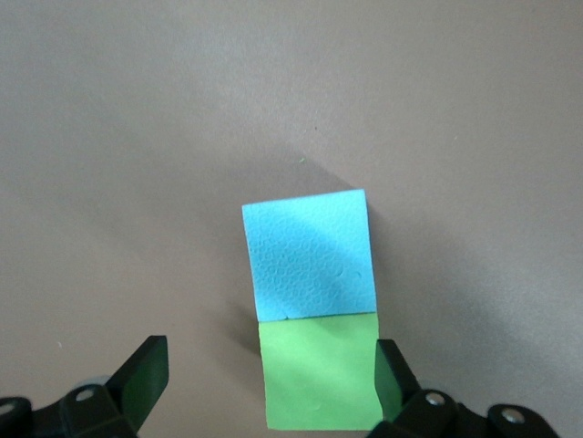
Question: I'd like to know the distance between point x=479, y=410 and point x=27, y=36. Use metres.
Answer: Around 0.394 metres

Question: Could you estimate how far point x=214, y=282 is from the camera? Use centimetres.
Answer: Around 24.2 centimetres

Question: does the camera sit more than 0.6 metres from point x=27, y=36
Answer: No

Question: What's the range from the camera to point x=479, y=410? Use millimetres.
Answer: Around 229 millimetres

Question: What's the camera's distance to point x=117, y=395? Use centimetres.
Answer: Around 11.2 centimetres

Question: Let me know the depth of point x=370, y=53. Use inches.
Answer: Around 8.5 inches

